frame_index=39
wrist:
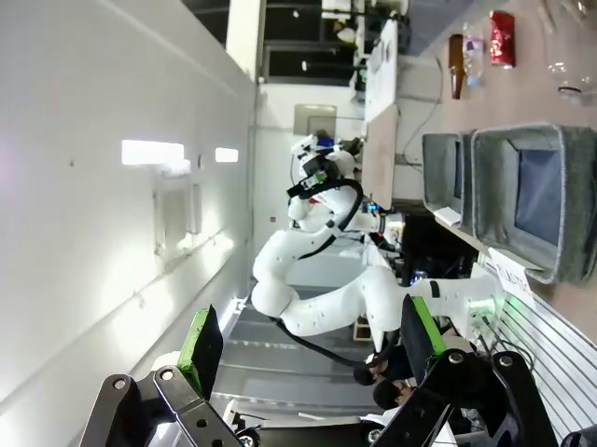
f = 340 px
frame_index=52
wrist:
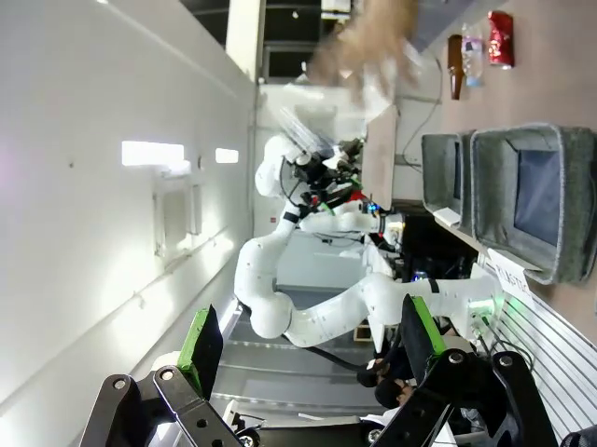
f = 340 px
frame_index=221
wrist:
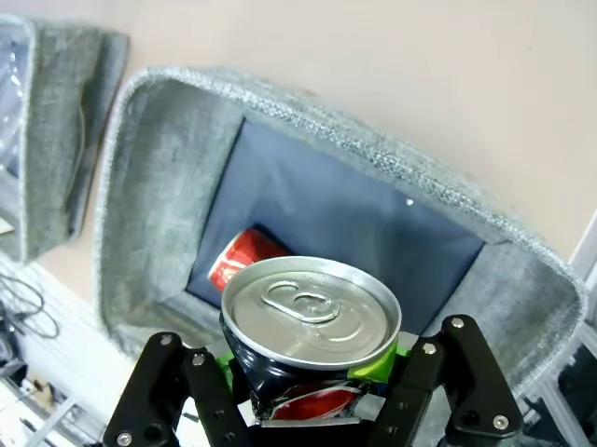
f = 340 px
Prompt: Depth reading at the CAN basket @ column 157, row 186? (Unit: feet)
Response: 0.8 ft

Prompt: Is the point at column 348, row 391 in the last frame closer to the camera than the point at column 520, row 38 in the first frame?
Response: Yes

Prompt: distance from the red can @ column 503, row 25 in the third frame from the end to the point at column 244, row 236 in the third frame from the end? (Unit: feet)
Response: 16.0 ft

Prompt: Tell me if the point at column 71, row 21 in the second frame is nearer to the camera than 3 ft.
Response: No

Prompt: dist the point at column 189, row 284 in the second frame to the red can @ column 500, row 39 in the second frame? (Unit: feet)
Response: 11.0 ft

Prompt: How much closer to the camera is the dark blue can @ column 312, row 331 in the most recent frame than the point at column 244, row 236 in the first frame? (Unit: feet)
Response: 16.7 ft

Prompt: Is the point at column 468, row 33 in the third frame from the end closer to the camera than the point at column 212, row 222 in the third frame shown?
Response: No

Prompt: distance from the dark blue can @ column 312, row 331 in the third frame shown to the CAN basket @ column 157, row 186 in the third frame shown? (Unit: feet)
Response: 0.6 ft

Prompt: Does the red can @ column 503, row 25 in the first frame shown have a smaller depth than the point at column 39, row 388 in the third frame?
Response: Yes

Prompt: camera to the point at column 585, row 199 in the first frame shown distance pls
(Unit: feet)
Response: 1.1 ft

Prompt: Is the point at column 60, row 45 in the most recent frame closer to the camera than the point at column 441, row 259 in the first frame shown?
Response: Yes

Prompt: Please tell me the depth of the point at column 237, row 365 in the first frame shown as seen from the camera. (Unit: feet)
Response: 12.6 ft

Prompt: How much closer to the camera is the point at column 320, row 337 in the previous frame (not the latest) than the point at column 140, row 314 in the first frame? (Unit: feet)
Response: 4.9 ft

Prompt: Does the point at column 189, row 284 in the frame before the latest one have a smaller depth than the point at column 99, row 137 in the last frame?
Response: No

